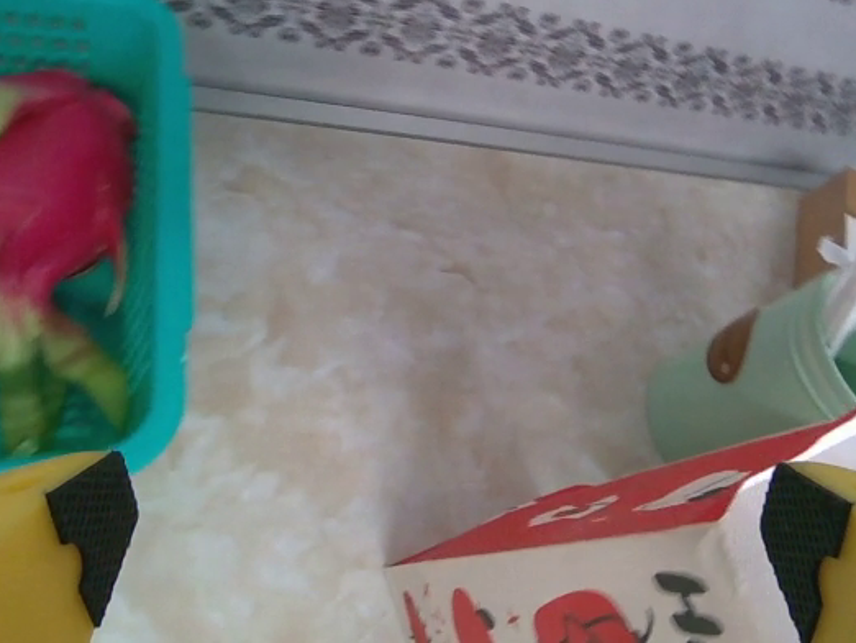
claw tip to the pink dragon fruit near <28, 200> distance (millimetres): 282
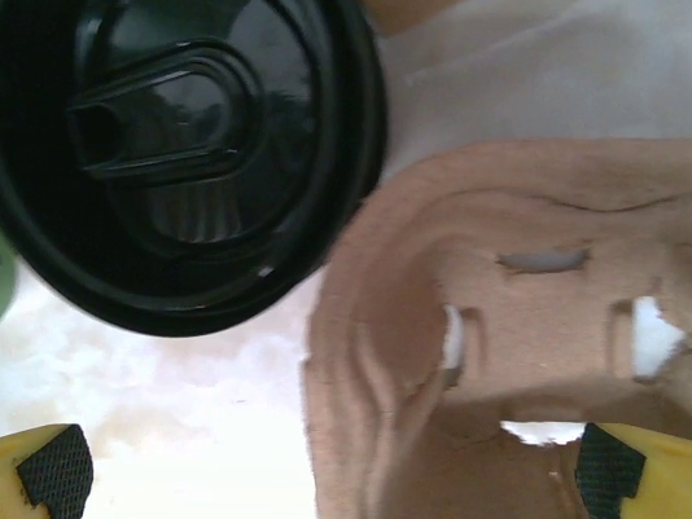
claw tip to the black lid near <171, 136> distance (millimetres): 75
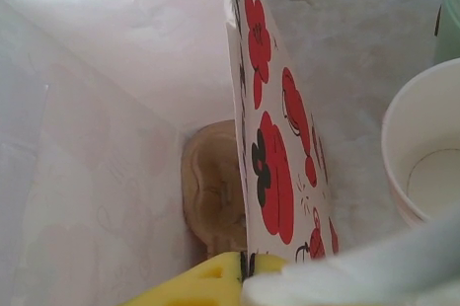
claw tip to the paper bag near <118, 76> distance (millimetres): 179
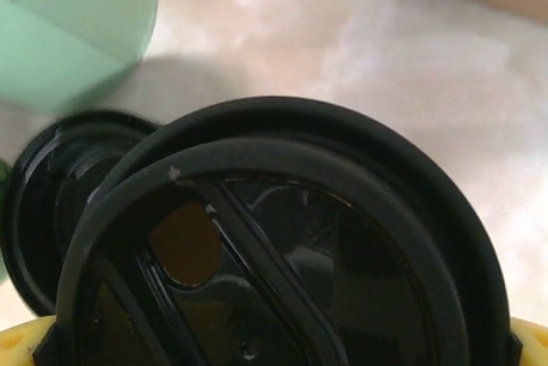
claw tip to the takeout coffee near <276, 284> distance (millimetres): 20
